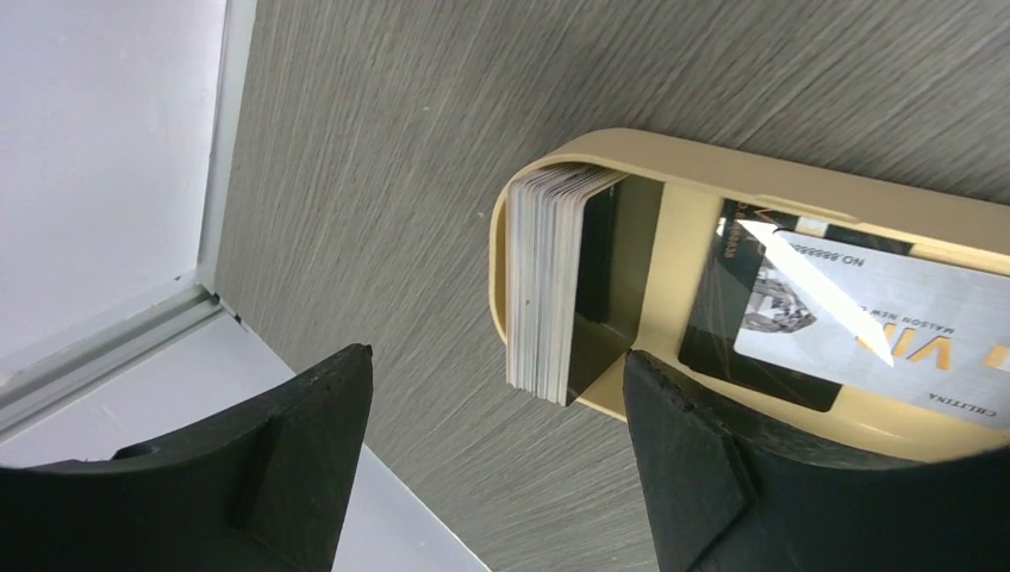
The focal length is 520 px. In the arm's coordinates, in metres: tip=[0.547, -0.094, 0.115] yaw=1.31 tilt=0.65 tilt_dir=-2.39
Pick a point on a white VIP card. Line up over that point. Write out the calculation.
White VIP card: pixel (930, 356)
Spot straight below the gripper: (547, 302)
Offset right in the picture: about 0.113 m
Offset up in the picture: about -0.013 m
Picture right, in the arm's axes = (cos(yaw), sin(yaw)) = (cos(1.31), sin(1.31)) = (0.258, 0.966)
Picture up, in the arm's axes = (-sin(yaw), cos(yaw)) = (-0.966, 0.258)
Move = offset right * picture right + offset up * picture up = 0.113 * (0.258, 0.966) + (-0.013) * (-0.966, 0.258) = (0.042, 0.106) m
Goal = tip + move = (0.547, -0.094) + (0.042, 0.106) = (0.589, 0.012) m
Length of the move = sqrt(0.042^2 + 0.106^2) = 0.114 m
Lined up to begin with (within 0.02 m)? 0.114 >= 0.02, so no
